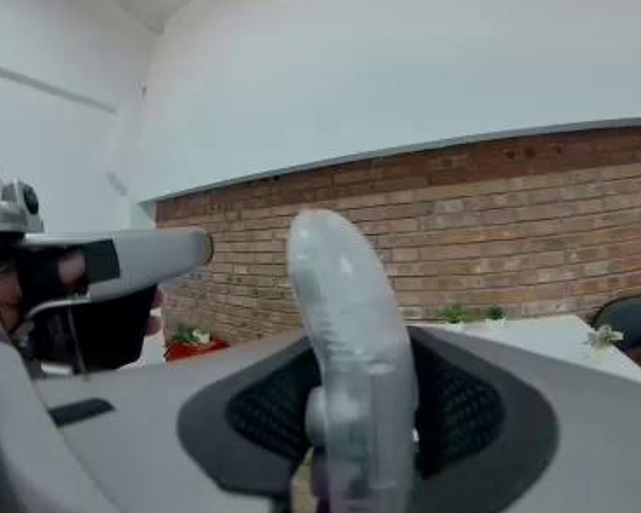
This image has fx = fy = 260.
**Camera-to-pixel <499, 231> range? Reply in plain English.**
I'd say 79.9 cm.

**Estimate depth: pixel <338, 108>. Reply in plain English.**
I'd estimate 90.8 cm.

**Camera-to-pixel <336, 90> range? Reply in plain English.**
I'd estimate 90.3 cm.

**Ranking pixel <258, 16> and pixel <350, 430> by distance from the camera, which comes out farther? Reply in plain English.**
Pixel <258, 16> sits farther back.

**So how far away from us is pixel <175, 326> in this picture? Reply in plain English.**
It's roughly 183.0 cm from the lens.

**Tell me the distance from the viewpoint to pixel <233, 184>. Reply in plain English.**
142.6 cm.

